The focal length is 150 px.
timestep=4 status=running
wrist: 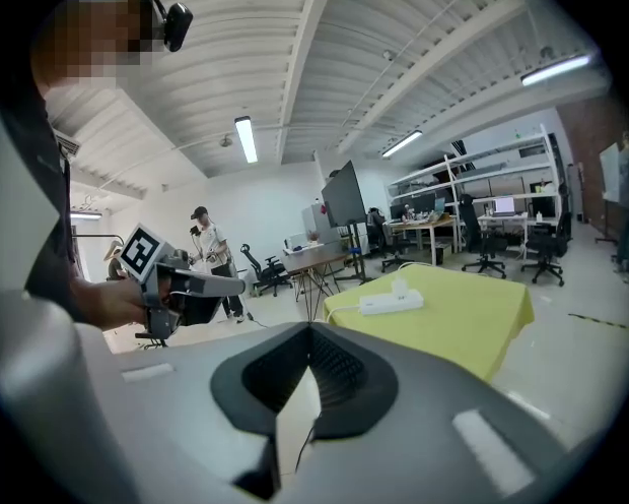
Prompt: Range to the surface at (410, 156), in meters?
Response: 3.3

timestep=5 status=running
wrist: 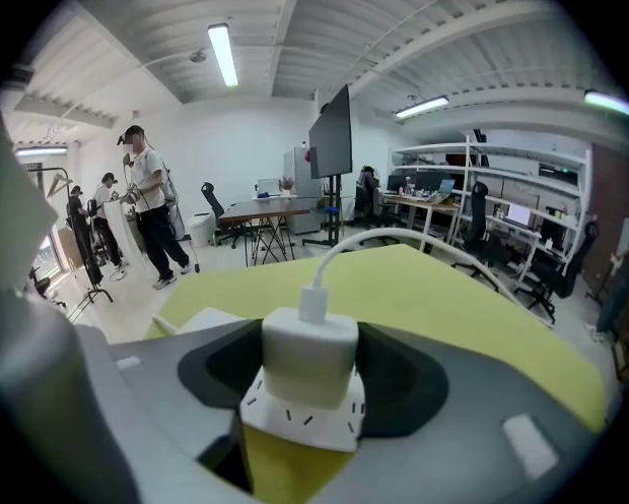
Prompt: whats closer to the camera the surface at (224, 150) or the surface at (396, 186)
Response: surface at (224, 150)

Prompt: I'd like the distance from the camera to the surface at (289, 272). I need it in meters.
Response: 0.3

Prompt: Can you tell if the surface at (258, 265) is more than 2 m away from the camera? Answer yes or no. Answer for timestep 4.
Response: yes

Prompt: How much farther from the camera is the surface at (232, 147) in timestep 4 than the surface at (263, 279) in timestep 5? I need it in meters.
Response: 2.0

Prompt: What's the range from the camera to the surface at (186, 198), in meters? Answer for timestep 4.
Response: 2.7

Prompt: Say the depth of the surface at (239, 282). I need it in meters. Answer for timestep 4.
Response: 0.2

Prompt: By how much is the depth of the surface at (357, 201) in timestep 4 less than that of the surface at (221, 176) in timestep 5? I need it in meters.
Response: 0.7

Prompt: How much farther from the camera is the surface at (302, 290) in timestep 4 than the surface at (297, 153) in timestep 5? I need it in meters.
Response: 0.6

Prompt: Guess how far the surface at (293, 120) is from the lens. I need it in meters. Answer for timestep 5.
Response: 2.3

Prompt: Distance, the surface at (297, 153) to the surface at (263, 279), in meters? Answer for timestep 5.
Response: 2.4

